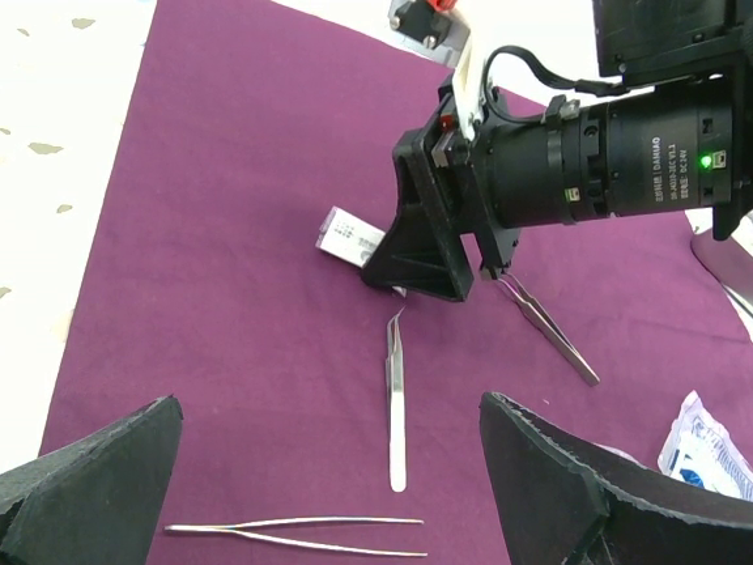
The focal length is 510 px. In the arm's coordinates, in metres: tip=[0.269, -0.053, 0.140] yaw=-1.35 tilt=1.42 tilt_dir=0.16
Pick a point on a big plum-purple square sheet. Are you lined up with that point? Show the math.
Big plum-purple square sheet: pixel (269, 111)
Going straight down, the gripper lands at: (240, 501)
Gap right in the picture ≈ -0.014 m (measured parallel to the ground, though from here the point appears right of the landing spot)
Gap up in the picture ≈ 0.296 m
Picture right, in the arm's axes = (cos(yaw), sin(yaw)) = (cos(-1.35), sin(-1.35)) = (0.219, -0.976)
Picture up, in the arm's axes = (-sin(yaw), cos(yaw)) = (0.976, 0.219)
Move = gap right × picture right + gap up × picture up = -0.014 × (0.219, -0.976) + 0.296 × (0.976, 0.219) = (0.286, 0.078) m
Goal = tip + move = (0.269, -0.053) + (0.286, 0.078) = (0.555, 0.025) m
Distance to move = √(0.286² + 0.078²) = 0.296 m
Lined up (within 0.02 m)? 0.296 ≥ 0.02, so no
